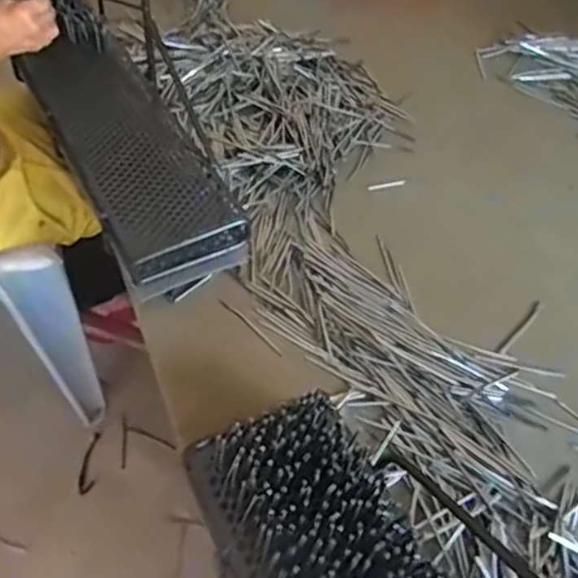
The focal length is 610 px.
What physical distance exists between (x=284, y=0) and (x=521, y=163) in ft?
2.098

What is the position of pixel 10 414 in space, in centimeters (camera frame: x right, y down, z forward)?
(-55.5, 24.8, 123.9)

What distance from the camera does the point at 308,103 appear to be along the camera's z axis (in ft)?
3.169

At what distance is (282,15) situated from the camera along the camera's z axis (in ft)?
3.997

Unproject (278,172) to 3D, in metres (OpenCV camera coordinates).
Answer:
(-0.015, -0.172, 0.890)

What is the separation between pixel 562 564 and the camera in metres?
0.571

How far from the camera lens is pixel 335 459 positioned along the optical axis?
1.668ft

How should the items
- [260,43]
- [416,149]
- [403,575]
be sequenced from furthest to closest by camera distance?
[260,43] > [416,149] > [403,575]

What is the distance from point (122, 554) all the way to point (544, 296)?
0.827m

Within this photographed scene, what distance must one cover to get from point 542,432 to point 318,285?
0.304 m

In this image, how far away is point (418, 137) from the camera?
37.97 inches

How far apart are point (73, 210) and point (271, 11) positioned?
0.621 meters

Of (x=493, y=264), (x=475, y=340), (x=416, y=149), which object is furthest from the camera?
(x=416, y=149)

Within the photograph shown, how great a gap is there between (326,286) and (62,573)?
0.728 m

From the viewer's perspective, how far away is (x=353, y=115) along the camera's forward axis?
3.188 ft

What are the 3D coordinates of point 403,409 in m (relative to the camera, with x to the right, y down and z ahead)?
(0.124, 0.129, 0.665)

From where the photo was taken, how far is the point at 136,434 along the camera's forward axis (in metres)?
1.208

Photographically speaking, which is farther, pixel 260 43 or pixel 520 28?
pixel 520 28

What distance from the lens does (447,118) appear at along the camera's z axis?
0.998 m

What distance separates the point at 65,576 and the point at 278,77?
36.41 inches

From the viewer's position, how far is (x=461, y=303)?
77.7 cm

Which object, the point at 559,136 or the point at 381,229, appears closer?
the point at 381,229

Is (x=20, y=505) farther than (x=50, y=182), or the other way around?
(x=20, y=505)
